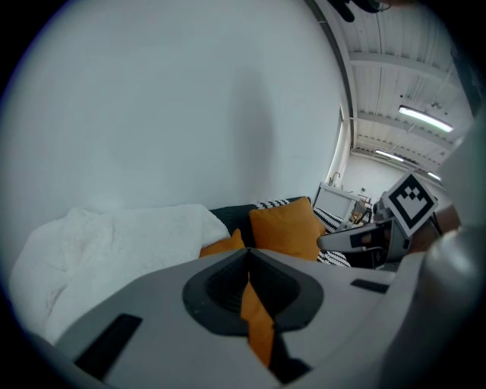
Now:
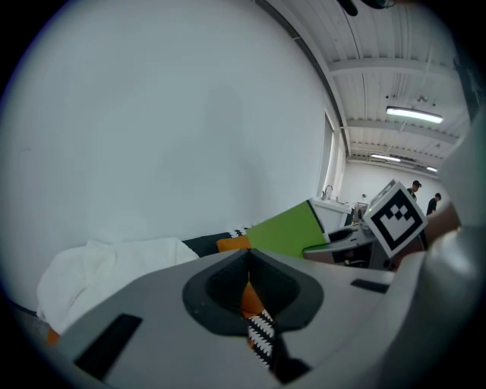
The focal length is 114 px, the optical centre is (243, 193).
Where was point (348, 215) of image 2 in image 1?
[356, 202]
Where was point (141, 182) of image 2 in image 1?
[161, 124]
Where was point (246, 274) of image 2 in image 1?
on the gripper
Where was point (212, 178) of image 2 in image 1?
[246, 136]
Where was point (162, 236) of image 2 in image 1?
[180, 203]
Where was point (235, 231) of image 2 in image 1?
[261, 204]
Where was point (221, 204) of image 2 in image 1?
[251, 170]
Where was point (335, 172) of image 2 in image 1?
[340, 162]
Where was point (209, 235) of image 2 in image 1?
[235, 206]
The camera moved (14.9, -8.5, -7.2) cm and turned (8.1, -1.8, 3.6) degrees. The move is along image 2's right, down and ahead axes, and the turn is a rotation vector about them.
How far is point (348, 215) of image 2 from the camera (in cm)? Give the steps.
Match in image 1: (356, 202)
Lens distortion: too large to triangulate
Estimated depth ≈ 103.3 cm
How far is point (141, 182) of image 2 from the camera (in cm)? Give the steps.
Match in image 1: (161, 124)
Lens distortion: too large to triangulate
Estimated depth ≈ 31.6 cm
